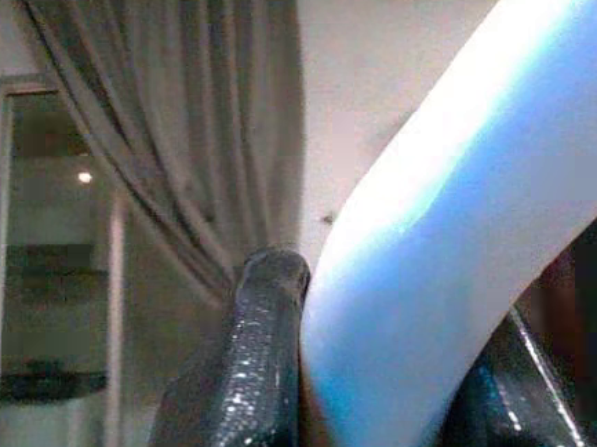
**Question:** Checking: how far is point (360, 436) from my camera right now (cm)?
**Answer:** About 6.6cm

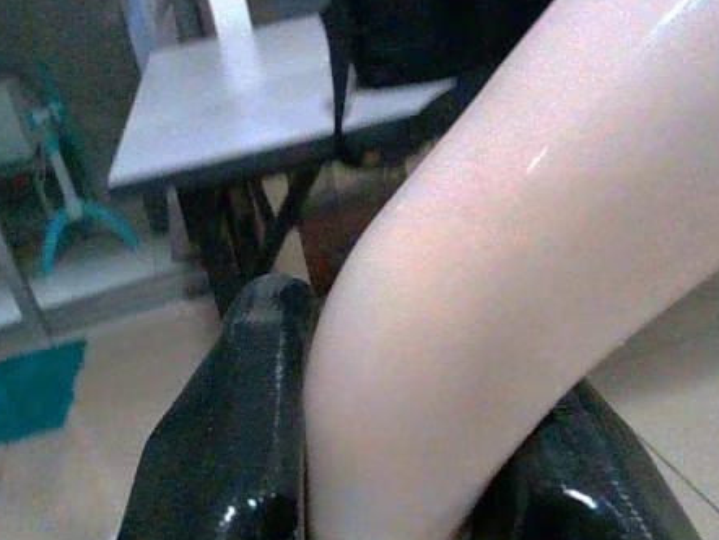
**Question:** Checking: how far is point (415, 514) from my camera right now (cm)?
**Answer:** About 6.5cm

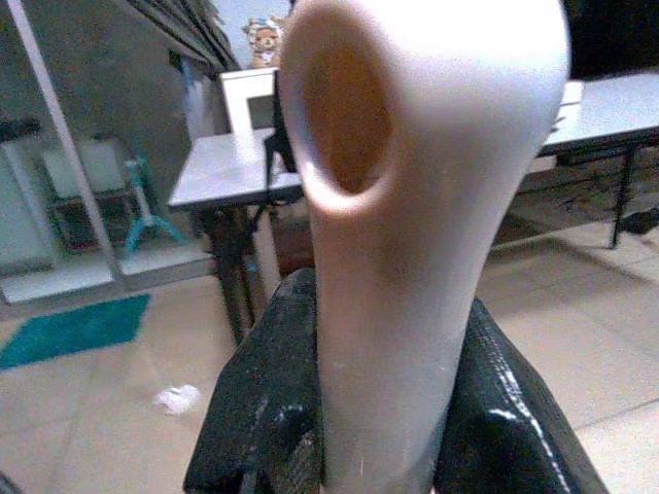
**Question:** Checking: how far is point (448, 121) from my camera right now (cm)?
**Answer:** About 7.0cm

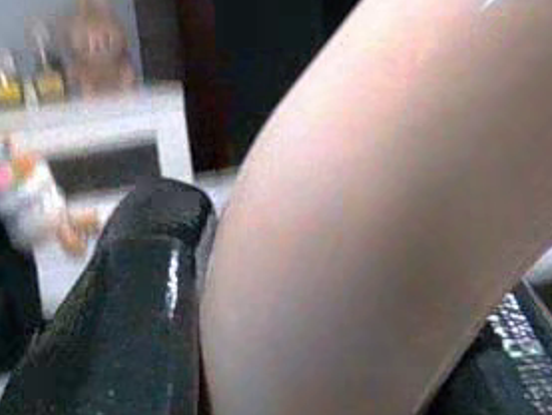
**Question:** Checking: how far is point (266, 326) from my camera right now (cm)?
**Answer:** About 6.4cm

